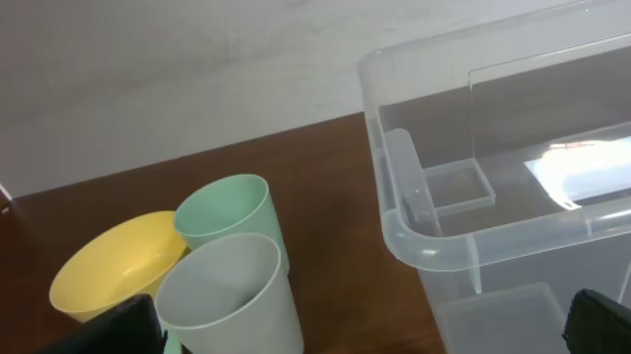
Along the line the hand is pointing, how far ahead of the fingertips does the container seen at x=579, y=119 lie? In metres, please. 0.328m
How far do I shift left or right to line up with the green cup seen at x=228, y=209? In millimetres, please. 119mm to the left
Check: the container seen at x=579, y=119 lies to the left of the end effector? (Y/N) N
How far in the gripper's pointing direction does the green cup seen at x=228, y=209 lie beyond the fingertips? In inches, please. 9.3in
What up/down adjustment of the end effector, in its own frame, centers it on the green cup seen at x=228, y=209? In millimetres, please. 121mm down
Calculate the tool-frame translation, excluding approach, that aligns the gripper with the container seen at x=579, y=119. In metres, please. 0.209m to the right, 0.073m down
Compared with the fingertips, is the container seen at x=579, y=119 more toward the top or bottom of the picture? top
